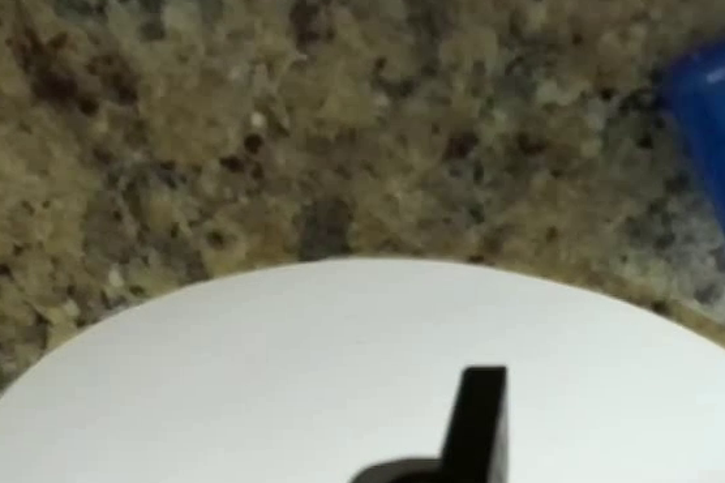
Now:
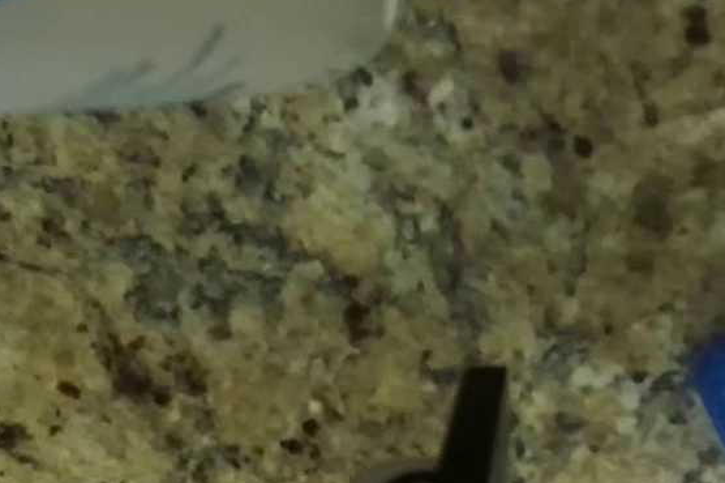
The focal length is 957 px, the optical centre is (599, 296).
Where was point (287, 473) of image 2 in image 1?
[228, 194]
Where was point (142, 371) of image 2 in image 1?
[65, 74]
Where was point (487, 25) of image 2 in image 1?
out of view
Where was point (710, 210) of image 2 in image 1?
out of view
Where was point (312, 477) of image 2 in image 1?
[254, 199]
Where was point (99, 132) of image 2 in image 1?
out of view
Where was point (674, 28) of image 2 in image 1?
out of view
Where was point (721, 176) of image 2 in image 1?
out of view
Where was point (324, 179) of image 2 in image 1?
out of view
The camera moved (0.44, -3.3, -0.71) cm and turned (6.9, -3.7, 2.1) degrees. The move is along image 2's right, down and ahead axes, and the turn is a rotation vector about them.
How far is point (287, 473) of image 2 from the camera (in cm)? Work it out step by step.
In image 1: (228, 194)
Lens distortion: small
Without the rotation = (228, 194) rotated by (-6.9, 3.7, -2.1) degrees = (298, 323)
Parallax in y = 323 - 473 = -150 px
Pixels from centre = 323 - 296 = 27 px
Depth = (focal length * move down - pixels from centre * move ahead) / parallax = (957 * (-3.3) - 27 * (-0.71)) / (-150) = (-3158.1 - (-19.17)) / (-150) = -3138.93 / (-150) = 20.9 cm
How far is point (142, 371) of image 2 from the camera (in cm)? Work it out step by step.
In image 1: (65, 74)
Lens distortion: small
Without the rotation = (65, 74) rotated by (-6.9, 3.7, -2.1) degrees = (147, 215)
Parallax in y = 215 - 371 = -156 px
Pixels from centre = 215 - 296 = -81 px
Depth = (focal length * move down - pixels from centre * move ahead) / parallax = (957 * (-3.3) - (-81) * (-0.71)) / (-156) = (-3158.1 - 57.51) / (-156) = -3215.61 / (-156) = 20.6 cm
